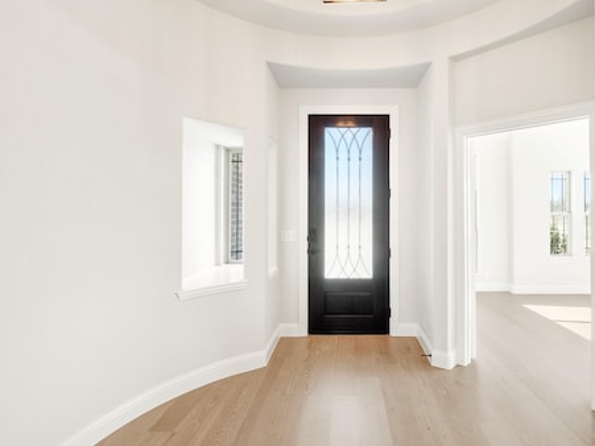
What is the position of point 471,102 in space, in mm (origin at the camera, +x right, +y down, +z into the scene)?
(1539, -1066, 2937)

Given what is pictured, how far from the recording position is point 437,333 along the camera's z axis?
3.20 m

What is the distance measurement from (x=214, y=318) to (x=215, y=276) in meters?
0.50

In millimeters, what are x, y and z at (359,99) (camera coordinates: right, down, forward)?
(714, -1396, 3927)

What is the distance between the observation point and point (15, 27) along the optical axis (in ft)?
6.02

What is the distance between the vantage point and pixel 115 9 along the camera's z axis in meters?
2.37

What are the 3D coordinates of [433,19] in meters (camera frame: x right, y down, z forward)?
(1.21, -1.81, 2.96)

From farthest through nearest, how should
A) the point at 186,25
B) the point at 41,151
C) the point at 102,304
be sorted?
the point at 186,25 > the point at 102,304 > the point at 41,151

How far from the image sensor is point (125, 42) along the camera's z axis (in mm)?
2454

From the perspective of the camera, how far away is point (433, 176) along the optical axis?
10.5 feet

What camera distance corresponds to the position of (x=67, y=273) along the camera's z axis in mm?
2148

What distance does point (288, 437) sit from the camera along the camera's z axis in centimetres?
229

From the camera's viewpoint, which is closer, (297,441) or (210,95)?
(297,441)

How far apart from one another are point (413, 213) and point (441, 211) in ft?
2.58

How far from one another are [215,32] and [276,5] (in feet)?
1.81

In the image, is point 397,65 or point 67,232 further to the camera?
point 397,65

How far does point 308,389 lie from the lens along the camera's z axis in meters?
2.88

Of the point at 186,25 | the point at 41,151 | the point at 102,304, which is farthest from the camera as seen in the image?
the point at 186,25

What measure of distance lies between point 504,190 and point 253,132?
15.8ft

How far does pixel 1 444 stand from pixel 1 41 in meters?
1.80

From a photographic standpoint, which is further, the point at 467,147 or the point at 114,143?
the point at 467,147

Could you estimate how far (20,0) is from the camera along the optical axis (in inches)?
72.8

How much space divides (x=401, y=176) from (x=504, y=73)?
1.51m
